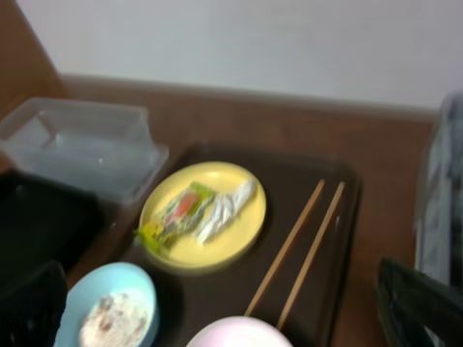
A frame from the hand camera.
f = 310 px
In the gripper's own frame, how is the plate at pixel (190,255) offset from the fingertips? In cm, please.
left: 3.4, down: 20.5, forward: 26.3

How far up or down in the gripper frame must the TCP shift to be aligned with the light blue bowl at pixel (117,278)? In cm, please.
down: 21.9

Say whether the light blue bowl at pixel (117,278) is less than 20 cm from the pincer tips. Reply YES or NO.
NO

